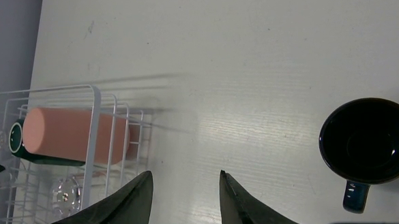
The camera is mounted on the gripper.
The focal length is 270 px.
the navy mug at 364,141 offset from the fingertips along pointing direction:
7.9 centimetres
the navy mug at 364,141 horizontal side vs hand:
right
